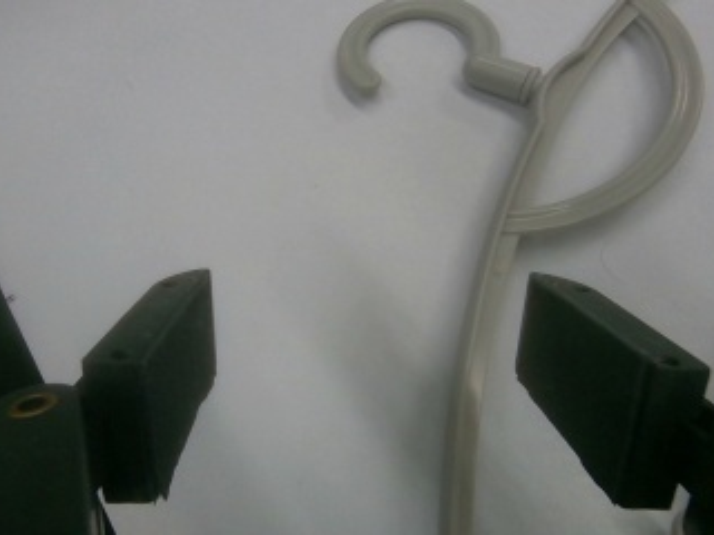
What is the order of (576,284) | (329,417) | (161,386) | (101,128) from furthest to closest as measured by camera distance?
(101,128), (329,417), (576,284), (161,386)

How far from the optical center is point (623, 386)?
75 mm

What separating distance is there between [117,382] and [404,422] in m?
0.104

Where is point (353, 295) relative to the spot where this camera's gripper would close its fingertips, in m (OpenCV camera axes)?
(-0.002, 0.003, 0.054)

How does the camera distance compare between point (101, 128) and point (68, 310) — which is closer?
point (68, 310)

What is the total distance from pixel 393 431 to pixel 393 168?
0.309ft

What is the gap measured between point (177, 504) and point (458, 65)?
0.191 metres

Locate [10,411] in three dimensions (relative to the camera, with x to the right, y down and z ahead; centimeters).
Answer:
(-4.5, 1.9, 6.0)

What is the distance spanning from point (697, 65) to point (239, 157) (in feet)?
0.572

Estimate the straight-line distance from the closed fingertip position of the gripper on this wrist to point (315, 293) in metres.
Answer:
0.057

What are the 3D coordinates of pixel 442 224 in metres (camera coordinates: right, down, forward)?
(0.030, -0.015, 0.175)

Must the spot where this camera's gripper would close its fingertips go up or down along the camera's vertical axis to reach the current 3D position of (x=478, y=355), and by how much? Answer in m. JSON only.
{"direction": "down", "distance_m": 0.021}

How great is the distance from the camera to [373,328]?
0.162 metres

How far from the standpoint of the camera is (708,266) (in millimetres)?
163

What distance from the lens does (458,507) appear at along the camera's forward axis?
13.7cm

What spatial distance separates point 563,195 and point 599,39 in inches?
2.84

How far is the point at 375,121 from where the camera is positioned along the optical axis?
0.193 m

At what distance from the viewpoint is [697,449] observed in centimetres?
7.0

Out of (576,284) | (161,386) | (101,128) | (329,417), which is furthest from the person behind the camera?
(101,128)

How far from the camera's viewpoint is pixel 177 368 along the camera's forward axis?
0.077 metres

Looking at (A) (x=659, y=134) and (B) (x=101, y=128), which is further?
(B) (x=101, y=128)

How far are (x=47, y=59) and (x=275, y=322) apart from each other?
176 mm

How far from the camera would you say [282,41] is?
0.697 ft

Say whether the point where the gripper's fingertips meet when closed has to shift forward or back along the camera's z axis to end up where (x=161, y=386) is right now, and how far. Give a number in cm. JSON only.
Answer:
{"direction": "back", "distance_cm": 4.2}

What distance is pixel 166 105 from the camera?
8.00 inches

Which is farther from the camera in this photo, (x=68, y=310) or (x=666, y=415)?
(x=68, y=310)

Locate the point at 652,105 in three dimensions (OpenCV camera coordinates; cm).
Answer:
(10.9, -6.0, 18.7)
